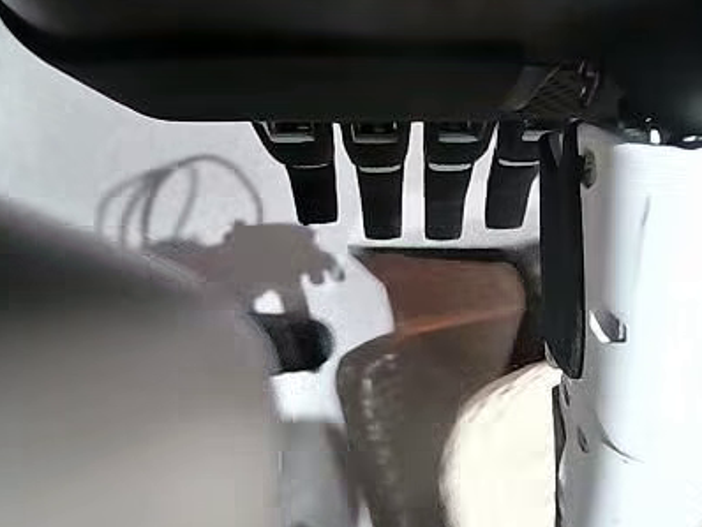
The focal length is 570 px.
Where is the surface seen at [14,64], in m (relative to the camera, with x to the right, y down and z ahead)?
(-0.303, -0.181, 0.565)

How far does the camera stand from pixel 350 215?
2.054 ft

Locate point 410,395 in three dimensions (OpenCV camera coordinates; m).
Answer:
(0.066, 0.148, 0.628)

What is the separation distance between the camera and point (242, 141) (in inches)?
23.90

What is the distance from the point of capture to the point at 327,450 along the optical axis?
60.7 cm

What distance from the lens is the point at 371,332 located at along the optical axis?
0.620 m

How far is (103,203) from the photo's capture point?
569mm

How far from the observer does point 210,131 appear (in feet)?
1.972

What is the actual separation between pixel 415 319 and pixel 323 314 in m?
0.103

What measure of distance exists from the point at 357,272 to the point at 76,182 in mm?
278

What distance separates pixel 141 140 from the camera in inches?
22.99

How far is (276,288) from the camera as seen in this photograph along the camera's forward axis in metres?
0.600

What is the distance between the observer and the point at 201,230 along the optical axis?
23.18 inches

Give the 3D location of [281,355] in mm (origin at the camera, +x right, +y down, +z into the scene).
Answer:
(-69, 94, 592)

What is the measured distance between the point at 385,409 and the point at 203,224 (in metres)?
0.271
